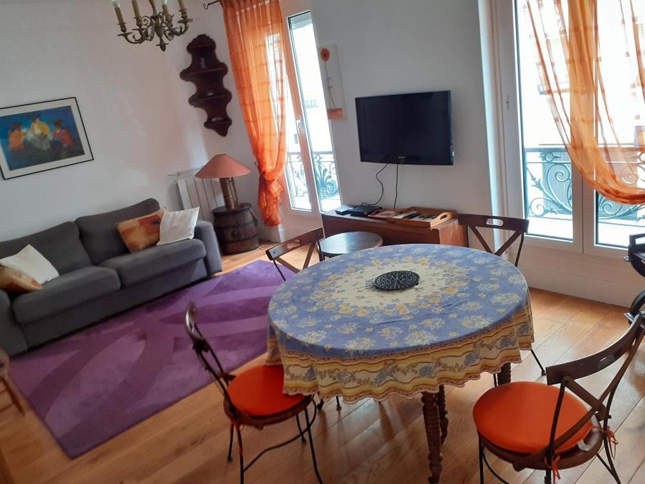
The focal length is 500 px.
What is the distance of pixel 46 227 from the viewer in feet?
15.8

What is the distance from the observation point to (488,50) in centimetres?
339

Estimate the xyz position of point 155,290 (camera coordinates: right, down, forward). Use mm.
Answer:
(-1529, 447, 4578)

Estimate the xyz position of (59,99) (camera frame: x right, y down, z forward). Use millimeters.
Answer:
(-2514, -1363, 4762)

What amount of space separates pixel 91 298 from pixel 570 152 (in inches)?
148

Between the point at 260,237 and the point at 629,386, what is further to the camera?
the point at 260,237

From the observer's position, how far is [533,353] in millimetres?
2635

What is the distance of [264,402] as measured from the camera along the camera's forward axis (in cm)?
206

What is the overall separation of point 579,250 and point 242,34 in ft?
12.0

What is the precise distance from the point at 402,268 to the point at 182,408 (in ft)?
5.17

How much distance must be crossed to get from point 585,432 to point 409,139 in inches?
105

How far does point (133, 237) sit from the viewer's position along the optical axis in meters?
4.75

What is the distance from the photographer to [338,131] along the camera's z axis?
4.58 meters

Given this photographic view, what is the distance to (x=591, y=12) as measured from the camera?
2.70 meters

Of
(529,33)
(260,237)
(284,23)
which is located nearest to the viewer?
(529,33)

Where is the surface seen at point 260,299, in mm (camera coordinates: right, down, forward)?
(-526, 488, 4266)

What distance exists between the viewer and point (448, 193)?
12.8 ft

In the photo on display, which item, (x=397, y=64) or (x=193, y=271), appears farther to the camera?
(x=193, y=271)

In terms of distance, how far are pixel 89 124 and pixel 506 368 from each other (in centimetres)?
453

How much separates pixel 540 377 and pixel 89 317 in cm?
352

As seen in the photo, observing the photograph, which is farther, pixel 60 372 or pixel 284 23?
pixel 284 23

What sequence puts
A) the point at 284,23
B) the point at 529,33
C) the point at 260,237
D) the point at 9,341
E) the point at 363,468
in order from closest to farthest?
the point at 363,468 → the point at 529,33 → the point at 9,341 → the point at 284,23 → the point at 260,237

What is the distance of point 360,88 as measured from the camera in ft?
13.9
